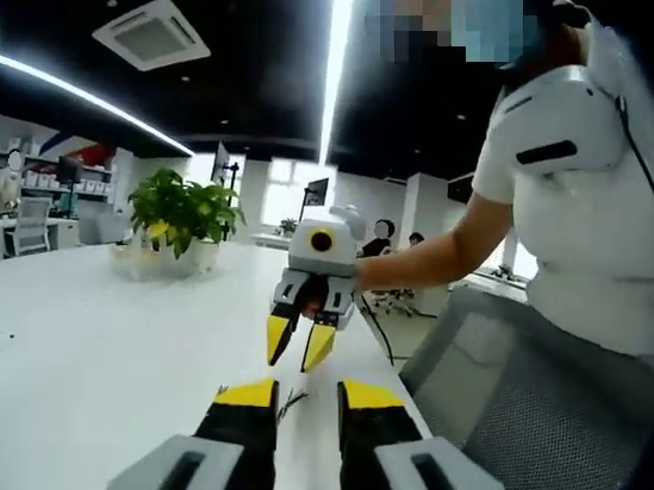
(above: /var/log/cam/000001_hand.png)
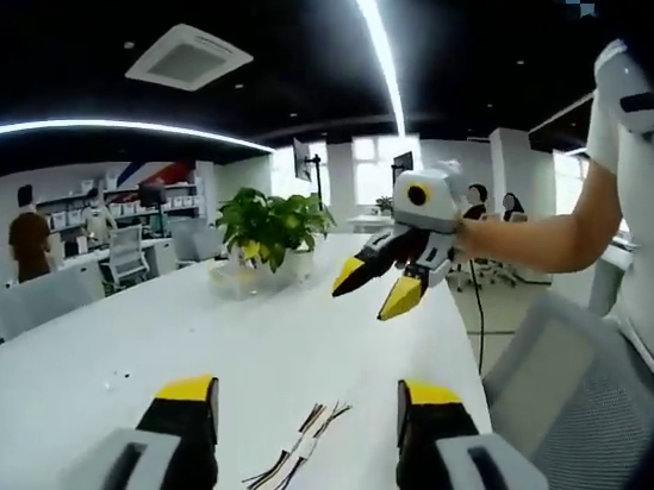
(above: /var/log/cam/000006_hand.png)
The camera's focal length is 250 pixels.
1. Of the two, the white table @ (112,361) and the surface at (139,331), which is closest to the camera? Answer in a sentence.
Depth-wise, of the white table @ (112,361) and the surface at (139,331), the nearer is the white table @ (112,361).
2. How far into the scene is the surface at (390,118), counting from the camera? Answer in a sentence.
From where the picture was taken, the surface at (390,118) is about 453 centimetres away.
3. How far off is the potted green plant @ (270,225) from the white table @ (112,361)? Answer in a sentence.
Measured point to point, the white table @ (112,361) and the potted green plant @ (270,225) are 57 centimetres apart.
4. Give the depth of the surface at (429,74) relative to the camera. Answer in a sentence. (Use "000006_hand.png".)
Relative to the camera, the surface at (429,74) sits at a depth of 268 centimetres.
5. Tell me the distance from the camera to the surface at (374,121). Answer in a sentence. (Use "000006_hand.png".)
The camera is separated from the surface at (374,121) by 474 centimetres.
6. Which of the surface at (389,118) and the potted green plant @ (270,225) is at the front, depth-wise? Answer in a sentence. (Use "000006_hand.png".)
Measured from the camera, the closer of the surface at (389,118) and the potted green plant @ (270,225) is the potted green plant @ (270,225).
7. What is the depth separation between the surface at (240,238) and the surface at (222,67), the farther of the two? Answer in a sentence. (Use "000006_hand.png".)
The offset in depth of the surface at (222,67) relative to the surface at (240,238) is 132 centimetres.
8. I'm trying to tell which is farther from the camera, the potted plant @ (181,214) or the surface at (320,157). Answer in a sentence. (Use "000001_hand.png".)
Of the two, the potted plant @ (181,214) and the surface at (320,157), the farther is the surface at (320,157).
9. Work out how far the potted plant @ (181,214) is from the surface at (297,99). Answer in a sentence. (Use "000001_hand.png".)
Measured in 3D, the distance from the potted plant @ (181,214) to the surface at (297,99) is 323 centimetres.
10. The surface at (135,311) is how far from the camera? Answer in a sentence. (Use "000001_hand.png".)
The surface at (135,311) sits 36 centimetres from the camera.
